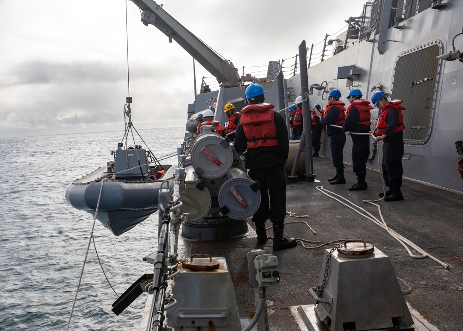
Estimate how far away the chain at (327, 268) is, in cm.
240.0
